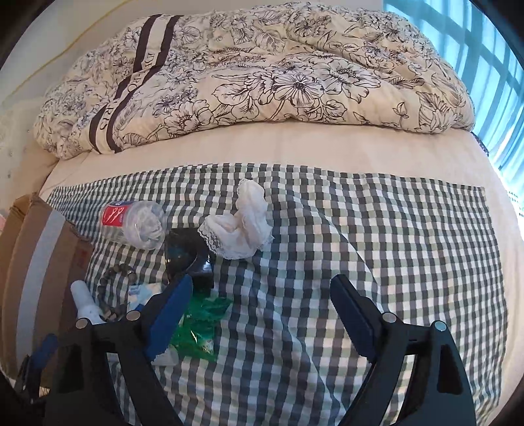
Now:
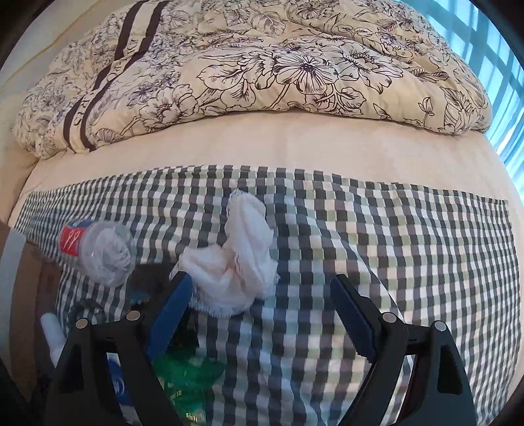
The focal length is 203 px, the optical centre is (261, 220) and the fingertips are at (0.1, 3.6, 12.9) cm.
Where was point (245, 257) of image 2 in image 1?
[249, 218]
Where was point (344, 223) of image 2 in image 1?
[321, 201]
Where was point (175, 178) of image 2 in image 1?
[197, 173]
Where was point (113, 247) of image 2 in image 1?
[148, 222]
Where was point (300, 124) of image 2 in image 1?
[295, 131]
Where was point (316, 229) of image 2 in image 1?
[299, 205]
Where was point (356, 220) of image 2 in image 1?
[330, 199]
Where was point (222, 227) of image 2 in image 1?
[234, 205]
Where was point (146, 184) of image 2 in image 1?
[174, 177]
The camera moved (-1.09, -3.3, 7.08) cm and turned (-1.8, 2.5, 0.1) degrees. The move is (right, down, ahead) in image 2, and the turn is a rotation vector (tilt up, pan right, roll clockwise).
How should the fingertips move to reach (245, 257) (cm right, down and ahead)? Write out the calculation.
In image 1: (249, 218)
Lens distortion: small
Corrected for the turn = (249, 218) rotated by (1.8, -2.5, -0.1) degrees = (240, 212)
Shift in y = 212 - 257 = -45 px
Pixels from centre = 212 - 220 = -8 px
Depth = (focal length * move down - pixels from centre * move ahead) / shift = (203 * (-3.3) - (-8) * 7.08) / (-45) = (-669.9 - (-56.64)) / (-45) = -613.26 / (-45) = 13.6 cm
Right of the camera = (x - centre x) * depth / focal length = (245 - 261) * 13.6 / 203 = -1.1 cm
Down from the camera = (y - centre y) * depth / focal length = (257 - 220) * 13.6 / 203 = 2.5 cm
From the fingertips = (right, down, depth) - fingertips = (-1.1, 2.5, 13.6) - (0.1, 3.6, 12.9) = (-1.2, -1.1, 0.7) cm
Between the fingers? maybe
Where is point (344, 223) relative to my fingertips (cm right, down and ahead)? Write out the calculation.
In image 1: (321, 201)
Lens distortion: too large to triangulate
Estimated depth: about 16.7 cm
Right of the camera: about 7.2 cm
Down from the camera: about 0.3 cm
From the fingertips = (right, down, depth) - fingertips = (7.2, 0.3, 16.7) - (0.1, 3.6, 12.9) = (7.1, -3.3, 3.8) cm
Between the fingers? no
